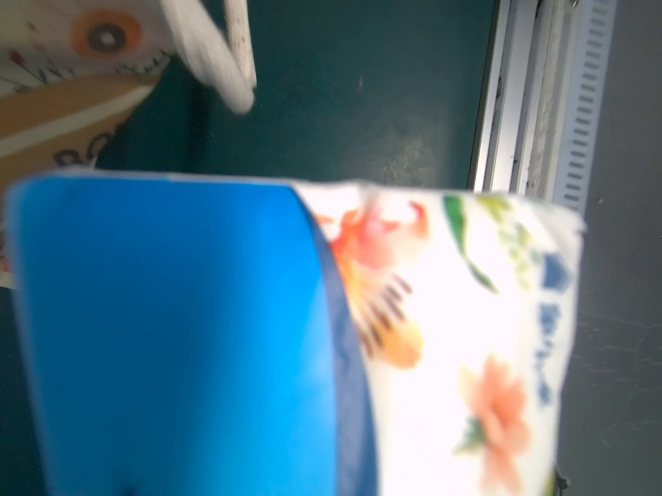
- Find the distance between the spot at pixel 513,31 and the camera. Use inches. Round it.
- ~12 inches
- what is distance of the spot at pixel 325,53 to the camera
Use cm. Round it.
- ~27 centimetres
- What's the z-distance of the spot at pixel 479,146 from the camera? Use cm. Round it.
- ~30 centimetres
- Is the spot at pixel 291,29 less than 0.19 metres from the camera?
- no
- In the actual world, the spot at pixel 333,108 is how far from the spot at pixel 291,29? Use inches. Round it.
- ~3 inches
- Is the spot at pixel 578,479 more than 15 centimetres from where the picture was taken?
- yes
